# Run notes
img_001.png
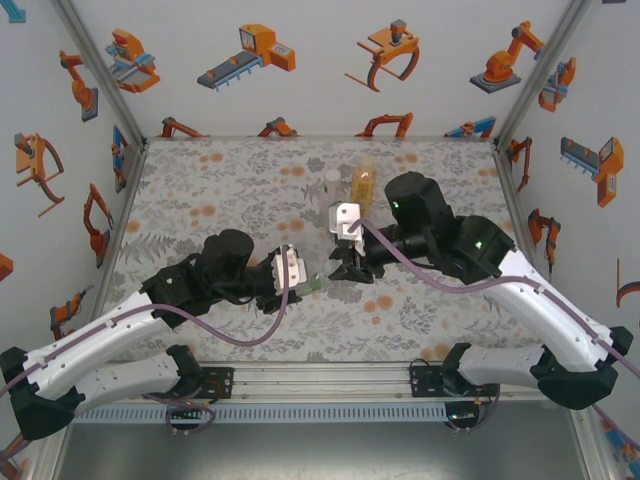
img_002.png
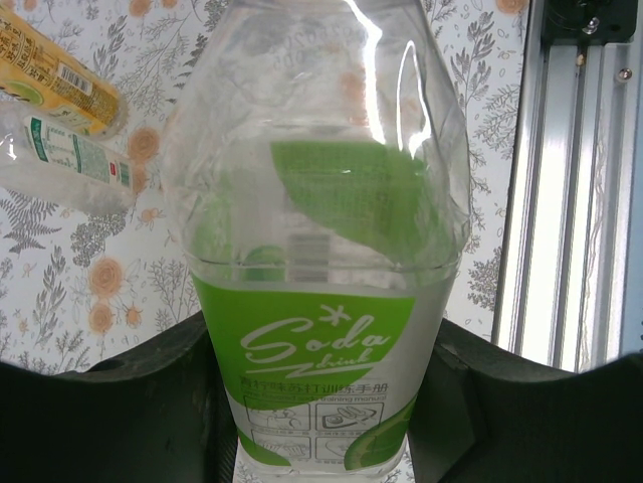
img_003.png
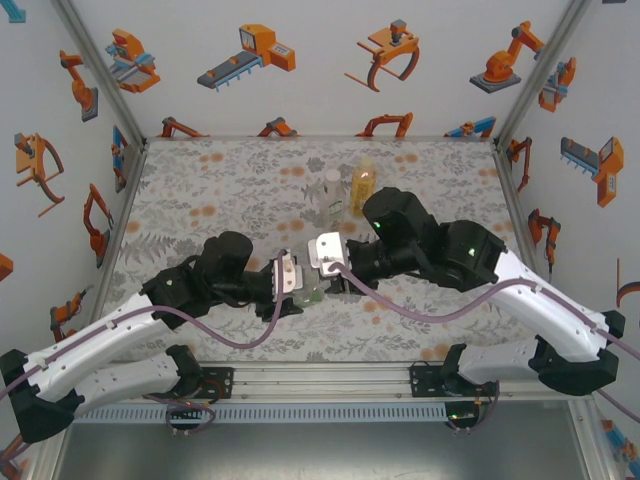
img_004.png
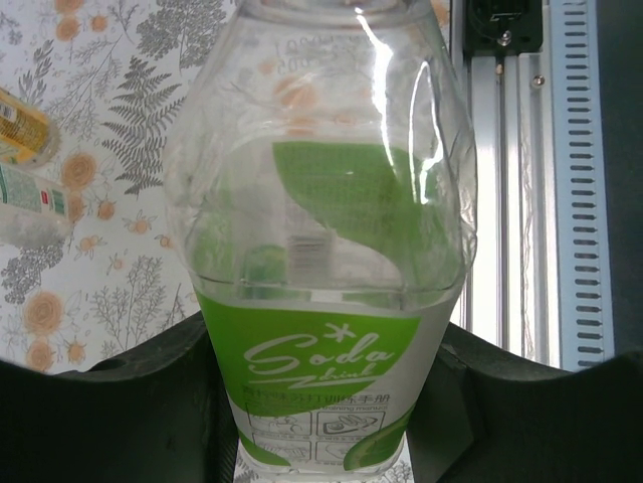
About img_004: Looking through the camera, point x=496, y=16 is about 36.8 centimeters away.
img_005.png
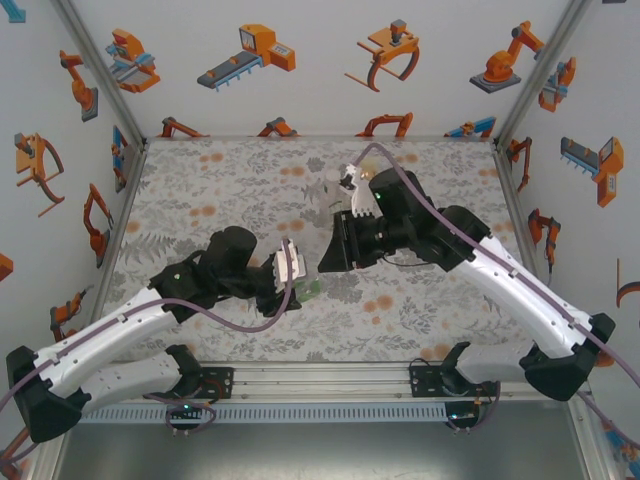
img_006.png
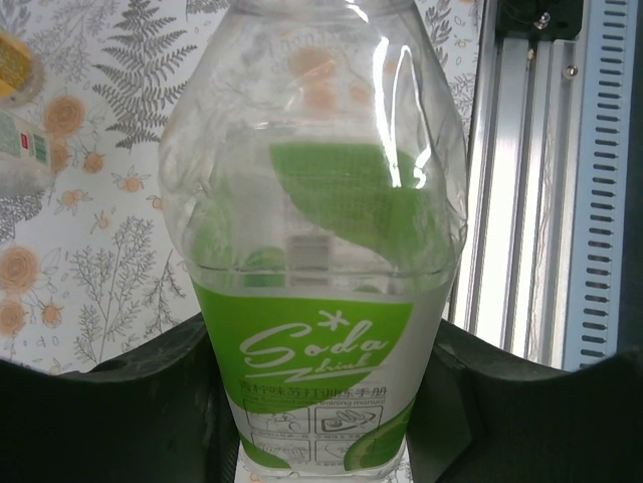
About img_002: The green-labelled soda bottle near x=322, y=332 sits 7.4 centimeters from the camera.
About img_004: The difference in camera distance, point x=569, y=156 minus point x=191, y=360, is 26.4 centimeters.
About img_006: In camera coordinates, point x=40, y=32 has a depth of 38.0 centimeters.
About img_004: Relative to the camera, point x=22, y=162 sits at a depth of 39.6 centimeters.
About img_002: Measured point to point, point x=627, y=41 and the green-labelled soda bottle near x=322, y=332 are 41.7 centimeters apart.
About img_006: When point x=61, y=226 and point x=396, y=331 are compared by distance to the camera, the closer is point x=396, y=331.
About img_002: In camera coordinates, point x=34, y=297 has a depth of 42.6 centimeters.
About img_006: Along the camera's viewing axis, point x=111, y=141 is 36.0 centimeters out.
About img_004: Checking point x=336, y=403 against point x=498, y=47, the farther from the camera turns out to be point x=498, y=47.
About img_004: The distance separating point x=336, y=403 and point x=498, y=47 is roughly 39.0 centimeters.
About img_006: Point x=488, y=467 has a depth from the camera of 6.5 centimeters.
